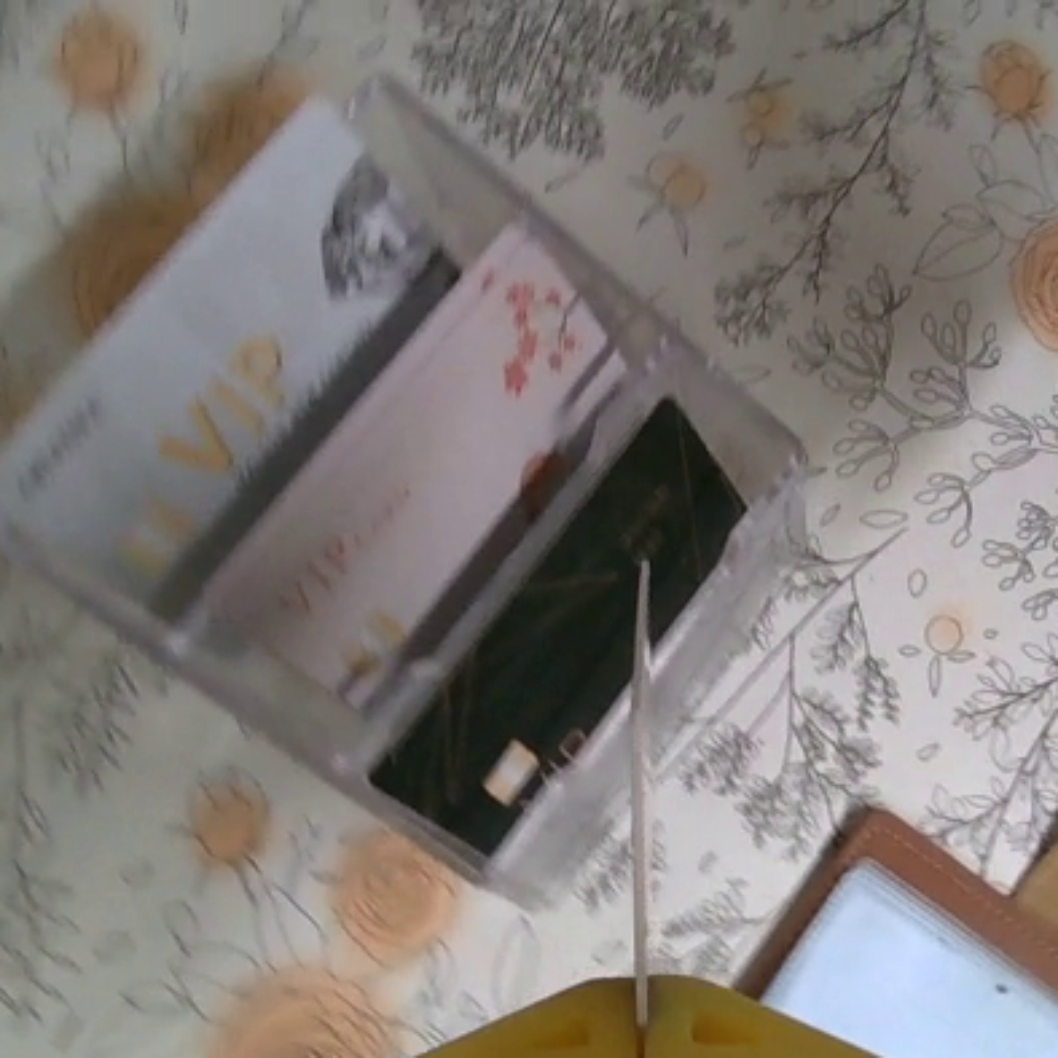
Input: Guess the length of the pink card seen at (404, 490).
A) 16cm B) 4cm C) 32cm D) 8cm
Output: D
